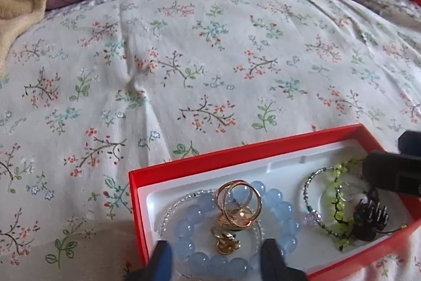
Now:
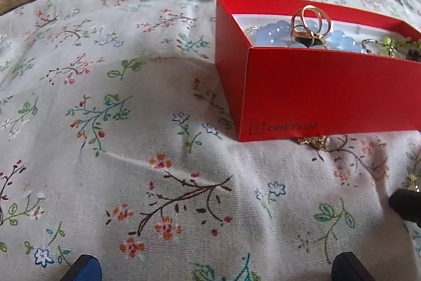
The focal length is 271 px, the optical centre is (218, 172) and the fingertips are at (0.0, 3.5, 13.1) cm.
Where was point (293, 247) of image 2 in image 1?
out of view
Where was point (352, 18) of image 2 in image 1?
[297, 145]
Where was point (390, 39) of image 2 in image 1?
[341, 165]
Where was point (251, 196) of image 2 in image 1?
out of view
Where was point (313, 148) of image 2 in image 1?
out of view
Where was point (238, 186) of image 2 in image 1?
out of view
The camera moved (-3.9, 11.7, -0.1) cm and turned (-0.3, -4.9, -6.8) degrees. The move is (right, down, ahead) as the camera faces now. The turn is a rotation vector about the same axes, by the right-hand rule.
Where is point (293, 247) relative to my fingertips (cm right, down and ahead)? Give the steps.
Same point in image 1: out of view, so can't triangulate
Estimated depth ≈ 11.4 cm
Right of the camera ≈ 3.3 cm
Down from the camera ≈ 3.3 cm
Offset = (right, down, depth) - fingertips = (3.3, 3.3, 11.4) - (0.0, 3.5, 13.1) = (3.3, -0.2, -1.7) cm
Would the fingertips close on that exact spot? maybe
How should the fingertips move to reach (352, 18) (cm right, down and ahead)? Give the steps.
Same point in image 1: (297, 145)
Lens distortion: too large to triangulate
Estimated depth ≈ 18.1 cm
Right of the camera ≈ 11.2 cm
Down from the camera ≈ -12.9 cm
Offset = (right, down, depth) - fingertips = (11.2, -12.9, 18.1) - (0.0, 3.5, 13.1) = (11.2, -16.4, 5.0) cm
Would the fingertips close on that exact spot? no
